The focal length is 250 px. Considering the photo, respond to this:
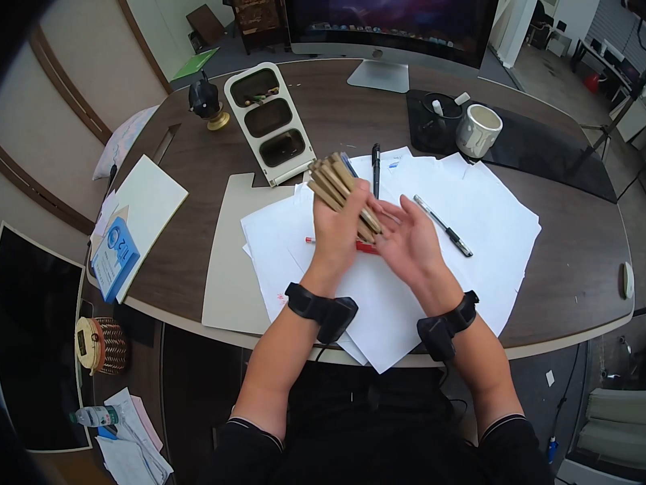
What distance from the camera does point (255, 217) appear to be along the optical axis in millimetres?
461

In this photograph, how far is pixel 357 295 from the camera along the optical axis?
0.385m

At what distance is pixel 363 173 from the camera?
453 millimetres

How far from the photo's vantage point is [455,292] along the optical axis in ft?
0.902

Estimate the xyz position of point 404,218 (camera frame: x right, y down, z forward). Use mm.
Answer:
(117, -35, 342)

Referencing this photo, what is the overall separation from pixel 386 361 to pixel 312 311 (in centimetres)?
14.0

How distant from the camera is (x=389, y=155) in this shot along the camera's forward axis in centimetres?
46.7

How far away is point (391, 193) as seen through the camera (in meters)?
0.427

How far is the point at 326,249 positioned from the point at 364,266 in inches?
4.98

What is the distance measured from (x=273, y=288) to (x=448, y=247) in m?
0.306

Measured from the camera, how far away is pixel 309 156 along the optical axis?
46.0cm

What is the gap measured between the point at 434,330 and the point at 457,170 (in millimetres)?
344

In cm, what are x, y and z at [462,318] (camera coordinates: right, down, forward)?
(17.4, 9.7, 26.7)

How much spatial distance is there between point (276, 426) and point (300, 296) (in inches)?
7.33

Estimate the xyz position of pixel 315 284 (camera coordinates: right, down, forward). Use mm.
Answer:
(-10, 53, 310)

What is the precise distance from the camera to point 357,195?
29.6 cm

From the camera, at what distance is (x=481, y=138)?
0.389 metres
